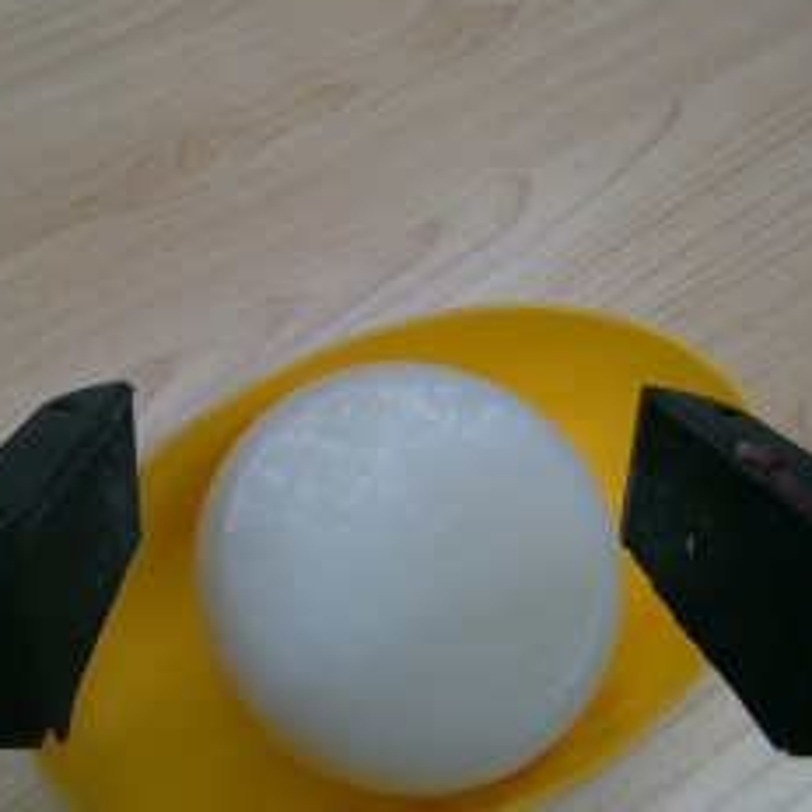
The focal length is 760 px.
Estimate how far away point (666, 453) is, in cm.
9.1
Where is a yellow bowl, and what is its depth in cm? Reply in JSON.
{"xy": [166, 750], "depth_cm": 11.5}
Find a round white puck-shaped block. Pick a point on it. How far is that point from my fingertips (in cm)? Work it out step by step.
Where the fingertips would meet: at (377, 436), depth ≈ 11.2 cm
Round white puck-shaped block: at (407, 540), depth ≈ 10.6 cm
Forward = object depth − fingertip depth = 10.6 − 11.2 = -0.6 cm
Right of the fingertips ≈ 0.4 cm
Down from the fingertips ≈ 1.4 cm
Total distance = √(forward² + right² + down²) = √((-0.6)² + 0.4² + 1.4²) = 1.6 cm
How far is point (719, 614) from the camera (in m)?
0.082
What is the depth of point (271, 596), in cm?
10.6
